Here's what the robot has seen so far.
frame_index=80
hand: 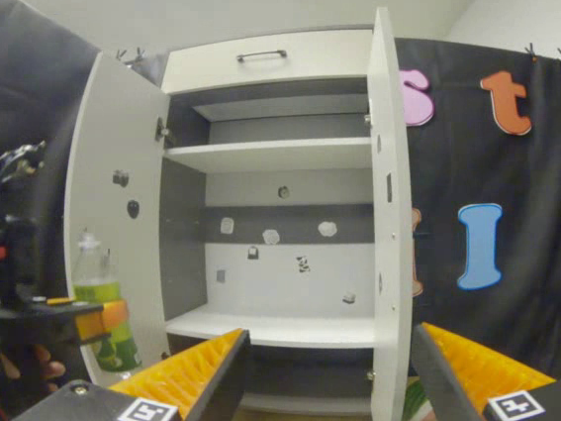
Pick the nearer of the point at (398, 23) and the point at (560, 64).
The point at (560, 64).
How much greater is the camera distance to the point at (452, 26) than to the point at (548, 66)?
119cm.
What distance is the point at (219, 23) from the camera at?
209cm.
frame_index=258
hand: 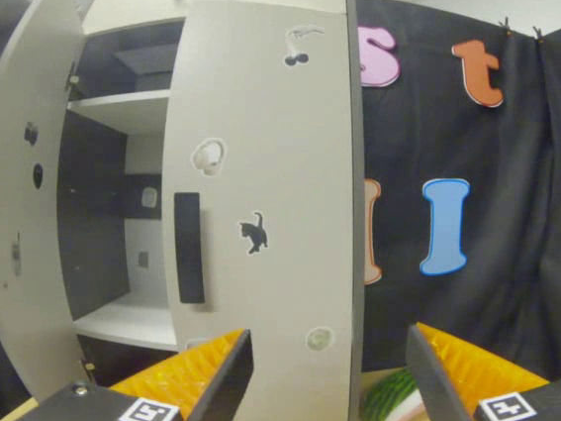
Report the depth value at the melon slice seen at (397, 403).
53cm.
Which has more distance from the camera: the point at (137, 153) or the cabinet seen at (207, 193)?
The point at (137, 153).
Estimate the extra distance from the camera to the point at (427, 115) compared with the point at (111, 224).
13cm.
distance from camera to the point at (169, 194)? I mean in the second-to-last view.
74cm.
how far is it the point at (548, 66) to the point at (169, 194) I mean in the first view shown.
148cm.
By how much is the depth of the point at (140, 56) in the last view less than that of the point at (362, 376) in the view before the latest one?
19cm.
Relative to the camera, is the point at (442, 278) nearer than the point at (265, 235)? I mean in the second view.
No.
